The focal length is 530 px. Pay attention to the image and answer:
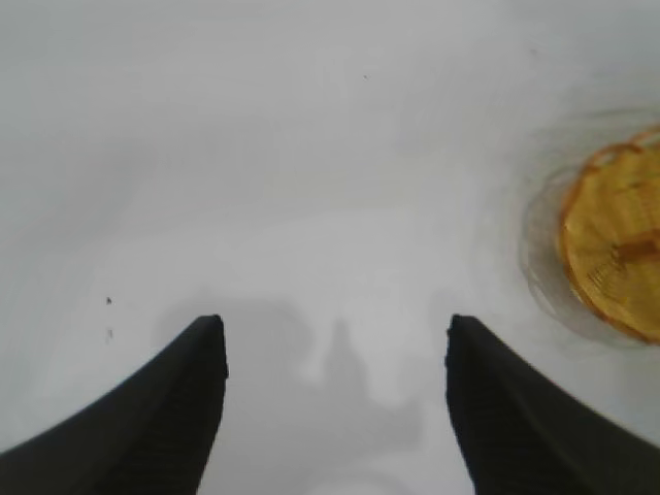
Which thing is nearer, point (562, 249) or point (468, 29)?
point (562, 249)

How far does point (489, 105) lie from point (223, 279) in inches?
7.74

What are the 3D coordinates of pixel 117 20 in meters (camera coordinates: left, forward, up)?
(0.141, 0.345, 0.138)

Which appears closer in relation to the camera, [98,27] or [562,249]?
[562,249]

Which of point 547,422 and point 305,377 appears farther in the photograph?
point 305,377

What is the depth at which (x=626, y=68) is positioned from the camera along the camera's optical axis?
344mm

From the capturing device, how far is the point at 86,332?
0.304 m

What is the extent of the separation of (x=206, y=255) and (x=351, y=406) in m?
0.120

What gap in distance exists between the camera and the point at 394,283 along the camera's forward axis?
313mm

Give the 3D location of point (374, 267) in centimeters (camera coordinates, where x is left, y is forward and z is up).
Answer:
(-2.3, 31.4, -2.0)

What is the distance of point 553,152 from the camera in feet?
1.087

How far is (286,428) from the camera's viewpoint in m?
0.295

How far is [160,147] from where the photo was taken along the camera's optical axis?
328mm

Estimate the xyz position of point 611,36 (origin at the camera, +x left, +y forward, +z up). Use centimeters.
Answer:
(-17.8, 34.8, 12.8)

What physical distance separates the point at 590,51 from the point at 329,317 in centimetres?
23.9

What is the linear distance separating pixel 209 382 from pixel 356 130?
24.5 cm

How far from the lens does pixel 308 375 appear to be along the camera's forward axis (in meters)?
0.301

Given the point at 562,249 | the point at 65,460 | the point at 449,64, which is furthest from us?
the point at 449,64

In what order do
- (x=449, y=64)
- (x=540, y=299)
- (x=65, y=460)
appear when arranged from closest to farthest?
(x=65, y=460) < (x=540, y=299) < (x=449, y=64)

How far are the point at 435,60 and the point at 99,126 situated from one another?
21.5 centimetres

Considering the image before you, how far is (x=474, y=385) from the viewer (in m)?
0.103

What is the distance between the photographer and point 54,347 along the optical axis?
0.992 ft

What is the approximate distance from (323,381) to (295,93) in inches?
6.94
